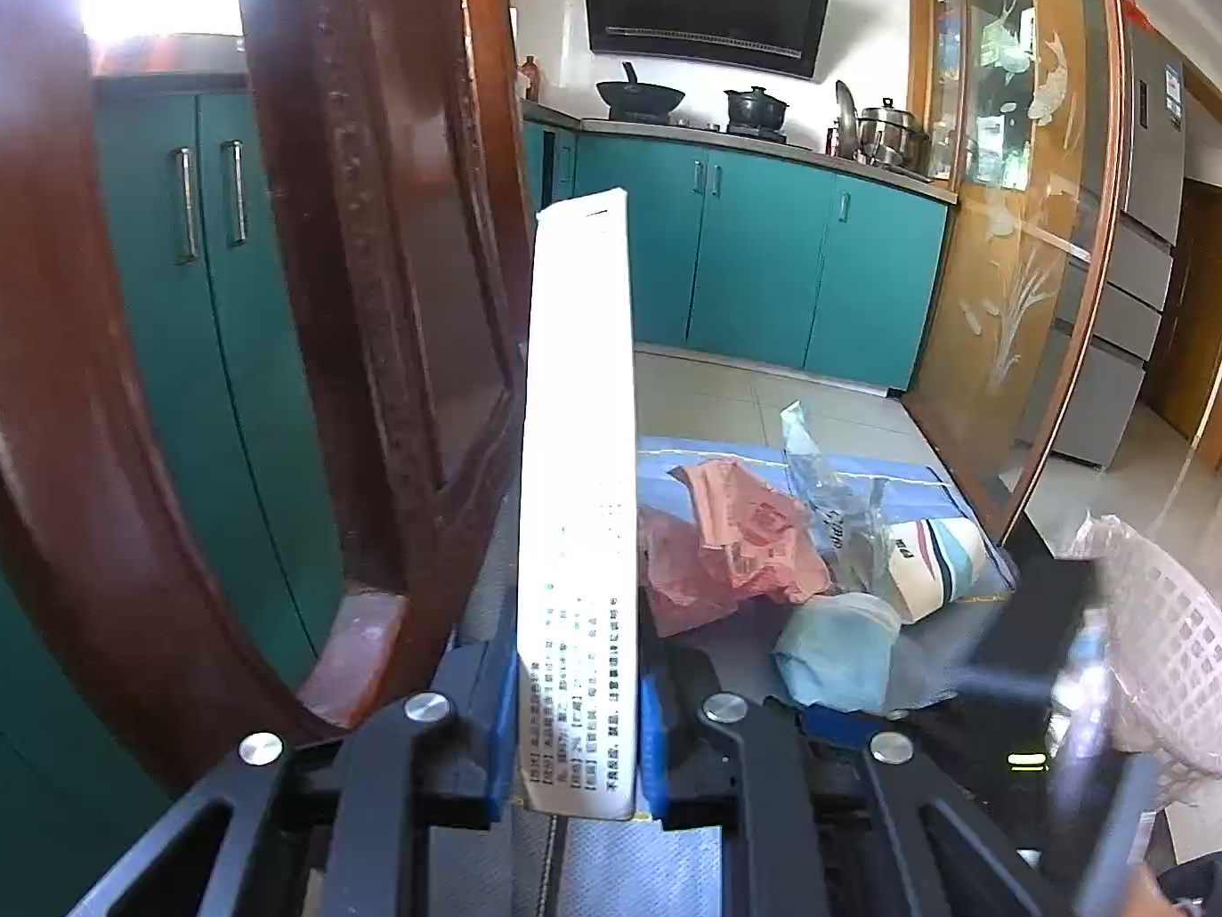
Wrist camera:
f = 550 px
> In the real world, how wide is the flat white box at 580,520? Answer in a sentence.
To fit around the flat white box at 580,520, the fingers should spread 2.3 cm.
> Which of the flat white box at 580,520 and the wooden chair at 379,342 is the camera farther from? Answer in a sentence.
Checking the flat white box at 580,520 against the wooden chair at 379,342, the farther from the camera turns out to be the wooden chair.
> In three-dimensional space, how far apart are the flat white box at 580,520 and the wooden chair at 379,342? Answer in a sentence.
The distance of the flat white box at 580,520 from the wooden chair at 379,342 is about 10.8 cm.
